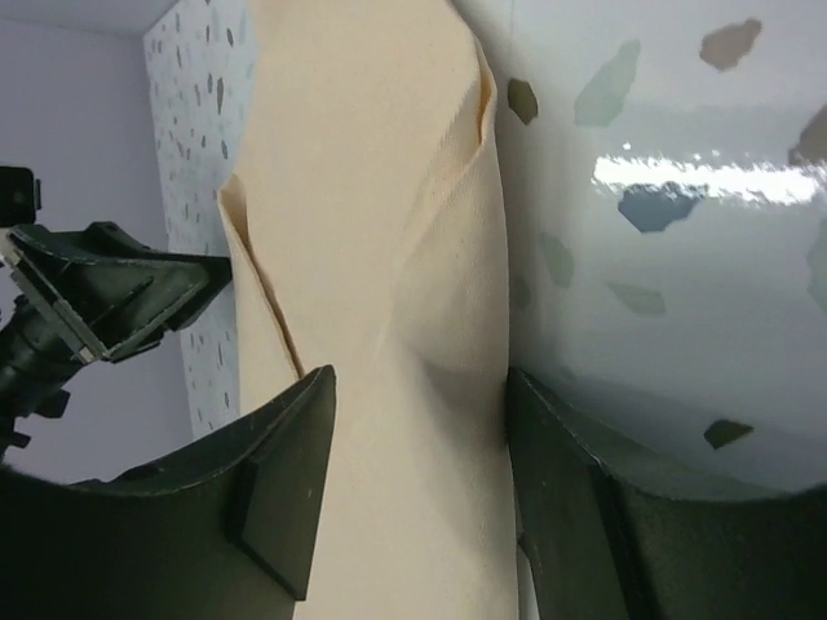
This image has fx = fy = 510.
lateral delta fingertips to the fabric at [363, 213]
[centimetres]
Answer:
left by 2.3 centimetres
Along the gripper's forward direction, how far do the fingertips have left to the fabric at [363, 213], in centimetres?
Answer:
7.9 centimetres
